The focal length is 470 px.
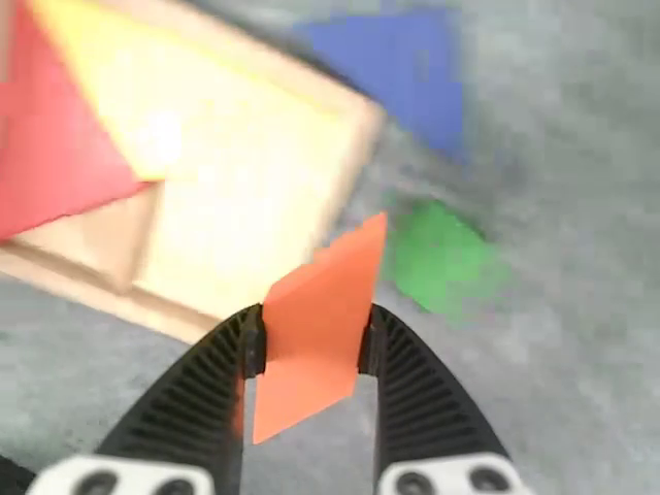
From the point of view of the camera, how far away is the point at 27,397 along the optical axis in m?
0.233

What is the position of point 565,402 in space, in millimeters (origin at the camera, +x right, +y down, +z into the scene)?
(115, 77, 225)

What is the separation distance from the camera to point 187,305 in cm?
19.8

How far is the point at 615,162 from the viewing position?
0.173 meters

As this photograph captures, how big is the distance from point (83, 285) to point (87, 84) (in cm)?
7.9

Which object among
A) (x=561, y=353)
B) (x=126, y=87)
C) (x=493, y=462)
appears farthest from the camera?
(x=561, y=353)

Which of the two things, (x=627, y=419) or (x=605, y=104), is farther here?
(x=627, y=419)

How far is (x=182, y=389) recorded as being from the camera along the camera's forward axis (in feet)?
0.307

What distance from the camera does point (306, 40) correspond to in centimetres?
16.0

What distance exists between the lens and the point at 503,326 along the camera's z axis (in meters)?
0.206

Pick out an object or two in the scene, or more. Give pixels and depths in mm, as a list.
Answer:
- blue-violet triangle (407, 62): 161 mm
- green square (438, 259): 183 mm

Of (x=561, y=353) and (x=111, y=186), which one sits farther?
(x=561, y=353)

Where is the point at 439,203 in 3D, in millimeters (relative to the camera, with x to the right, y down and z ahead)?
(43, -14, 176)

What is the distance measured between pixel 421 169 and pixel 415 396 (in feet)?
0.329

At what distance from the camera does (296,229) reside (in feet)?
0.601

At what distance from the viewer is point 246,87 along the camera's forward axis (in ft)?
0.523

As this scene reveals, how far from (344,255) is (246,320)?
0.031 meters

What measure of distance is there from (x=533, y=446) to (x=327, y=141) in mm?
189
